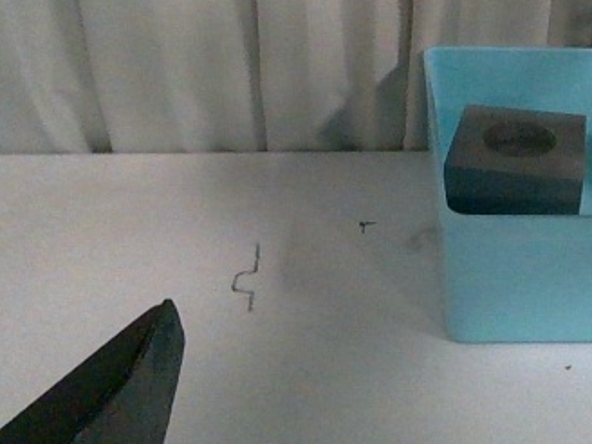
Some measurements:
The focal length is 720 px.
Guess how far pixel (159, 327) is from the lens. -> 97 mm
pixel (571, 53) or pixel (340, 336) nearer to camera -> Pixel (340, 336)
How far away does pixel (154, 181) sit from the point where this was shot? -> 616 mm
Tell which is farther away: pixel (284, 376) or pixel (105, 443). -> Pixel (284, 376)
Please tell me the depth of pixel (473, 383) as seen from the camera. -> 418 mm
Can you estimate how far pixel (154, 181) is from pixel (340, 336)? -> 238 mm
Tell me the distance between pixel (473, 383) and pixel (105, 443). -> 362 mm
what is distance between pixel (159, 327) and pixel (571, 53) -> 533 mm
